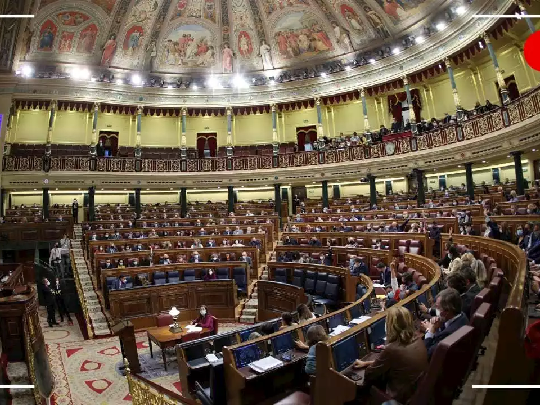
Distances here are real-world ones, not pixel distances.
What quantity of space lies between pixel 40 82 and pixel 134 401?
19.6m

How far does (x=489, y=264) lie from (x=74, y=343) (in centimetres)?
855

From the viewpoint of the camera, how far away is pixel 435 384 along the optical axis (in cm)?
224

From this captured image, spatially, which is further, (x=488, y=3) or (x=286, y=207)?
(x=286, y=207)

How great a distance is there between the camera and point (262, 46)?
2156 cm

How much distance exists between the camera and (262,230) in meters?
14.9

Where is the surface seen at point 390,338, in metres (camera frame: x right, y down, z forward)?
(0.90, 1.02, 2.79)

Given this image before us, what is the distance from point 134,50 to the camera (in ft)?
67.6

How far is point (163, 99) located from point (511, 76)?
17.5m

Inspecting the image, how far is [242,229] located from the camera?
15.1m

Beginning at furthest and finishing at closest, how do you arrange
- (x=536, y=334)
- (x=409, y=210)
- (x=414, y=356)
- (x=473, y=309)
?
(x=409, y=210)
(x=473, y=309)
(x=414, y=356)
(x=536, y=334)

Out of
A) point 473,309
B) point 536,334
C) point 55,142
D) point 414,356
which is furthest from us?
point 55,142

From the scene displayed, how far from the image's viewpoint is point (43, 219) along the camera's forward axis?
15972 millimetres

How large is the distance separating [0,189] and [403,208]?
18.3m

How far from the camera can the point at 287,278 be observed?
10.5 m

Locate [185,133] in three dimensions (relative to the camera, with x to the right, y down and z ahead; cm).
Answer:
(-522, -423, 2222)

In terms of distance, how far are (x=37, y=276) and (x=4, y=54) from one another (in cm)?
1099

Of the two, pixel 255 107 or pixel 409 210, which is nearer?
pixel 409 210

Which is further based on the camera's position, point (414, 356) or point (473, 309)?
point (473, 309)

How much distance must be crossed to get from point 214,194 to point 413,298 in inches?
793

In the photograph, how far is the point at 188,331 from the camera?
7284 mm

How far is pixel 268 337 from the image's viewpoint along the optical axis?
398cm

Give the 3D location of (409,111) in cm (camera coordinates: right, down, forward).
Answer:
(688, -449, 1843)
